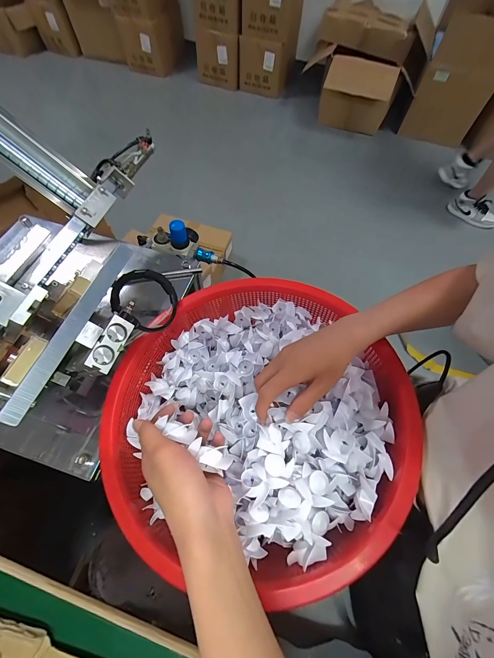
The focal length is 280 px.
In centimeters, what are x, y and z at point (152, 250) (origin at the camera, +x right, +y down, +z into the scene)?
(-19.2, -16.0, 56.9)

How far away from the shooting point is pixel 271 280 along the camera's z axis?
467 mm

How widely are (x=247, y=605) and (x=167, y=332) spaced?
0.354 meters

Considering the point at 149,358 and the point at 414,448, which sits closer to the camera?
the point at 414,448

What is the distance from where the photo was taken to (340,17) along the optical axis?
4.140 feet

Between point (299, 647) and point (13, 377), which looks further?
point (299, 647)

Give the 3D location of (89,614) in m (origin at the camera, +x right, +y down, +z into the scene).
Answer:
(-0.129, 0.232, 0.228)

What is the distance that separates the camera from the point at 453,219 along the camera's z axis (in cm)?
143.8

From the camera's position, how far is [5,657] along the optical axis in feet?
0.675

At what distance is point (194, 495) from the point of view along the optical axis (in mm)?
229

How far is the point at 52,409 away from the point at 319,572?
17.37 inches

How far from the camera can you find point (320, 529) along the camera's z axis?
30.9cm

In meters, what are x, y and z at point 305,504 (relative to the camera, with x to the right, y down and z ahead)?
(0.062, 0.187, 0.299)

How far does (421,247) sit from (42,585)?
1832 millimetres

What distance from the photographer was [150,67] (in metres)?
1.831

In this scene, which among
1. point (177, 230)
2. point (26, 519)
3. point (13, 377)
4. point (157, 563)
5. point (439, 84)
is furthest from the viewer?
point (439, 84)

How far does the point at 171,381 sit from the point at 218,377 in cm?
9.7

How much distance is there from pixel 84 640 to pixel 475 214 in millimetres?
1926

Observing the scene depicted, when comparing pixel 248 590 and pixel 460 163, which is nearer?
pixel 248 590

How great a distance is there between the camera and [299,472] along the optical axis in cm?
32.5

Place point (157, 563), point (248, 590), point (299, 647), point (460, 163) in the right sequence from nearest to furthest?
point (248, 590)
point (157, 563)
point (299, 647)
point (460, 163)

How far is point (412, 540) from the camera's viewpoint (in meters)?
0.308

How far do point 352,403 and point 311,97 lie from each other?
7.536 feet
